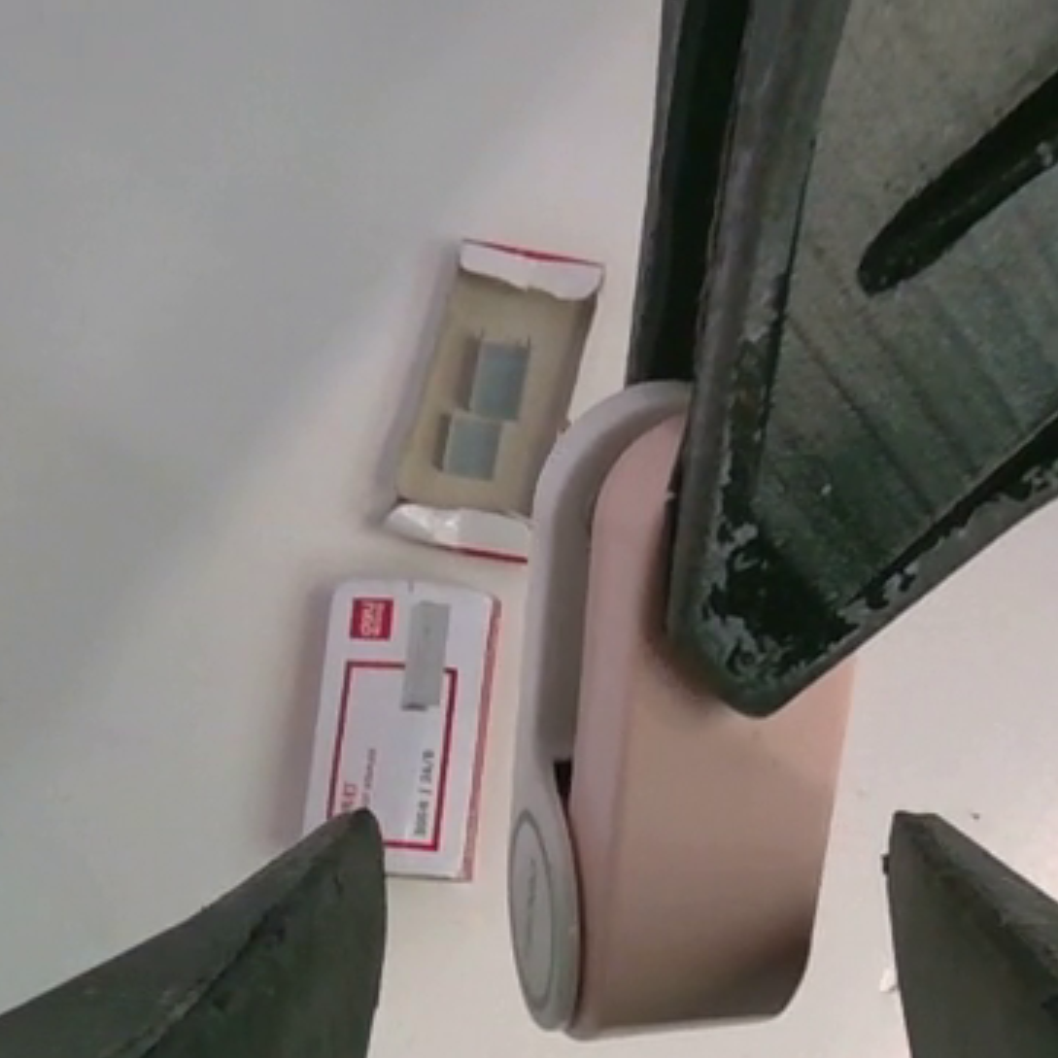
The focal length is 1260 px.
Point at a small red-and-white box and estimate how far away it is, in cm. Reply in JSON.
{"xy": [409, 628], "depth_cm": 29.2}
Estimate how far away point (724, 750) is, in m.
0.113
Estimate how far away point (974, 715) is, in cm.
32.0
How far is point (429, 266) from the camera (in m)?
0.326
